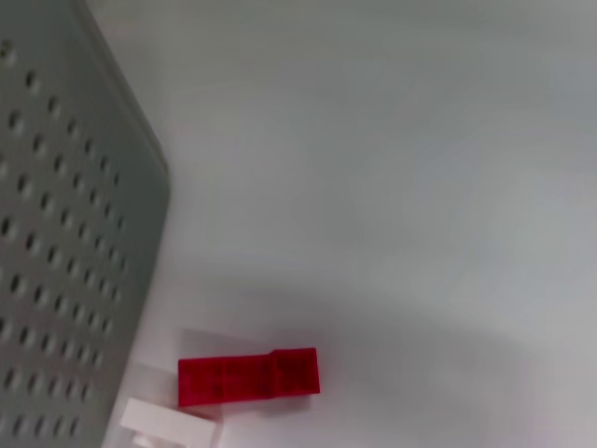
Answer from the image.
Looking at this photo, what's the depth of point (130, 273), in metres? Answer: 0.187 m
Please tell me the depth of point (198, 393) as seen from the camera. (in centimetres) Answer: 19.3 cm
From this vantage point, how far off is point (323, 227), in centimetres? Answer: 21.9 cm
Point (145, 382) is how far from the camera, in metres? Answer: 0.205 m
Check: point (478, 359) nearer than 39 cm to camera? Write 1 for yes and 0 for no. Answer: 1
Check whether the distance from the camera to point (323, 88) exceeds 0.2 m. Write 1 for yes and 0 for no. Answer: 1
